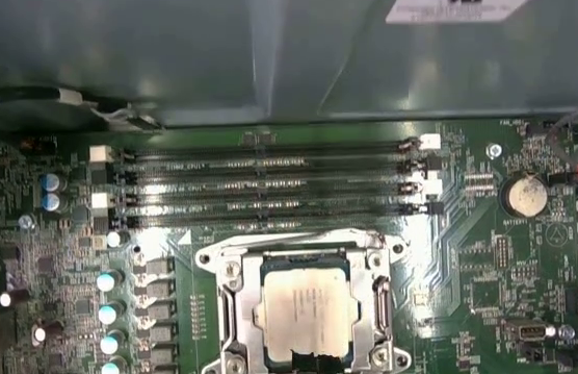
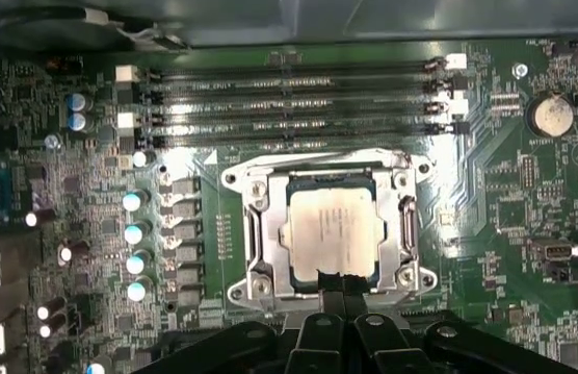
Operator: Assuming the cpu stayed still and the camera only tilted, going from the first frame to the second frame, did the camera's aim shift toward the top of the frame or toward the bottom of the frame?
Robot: toward the bottom of the frame
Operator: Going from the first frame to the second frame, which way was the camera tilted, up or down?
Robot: down
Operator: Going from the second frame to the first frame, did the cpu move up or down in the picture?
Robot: down
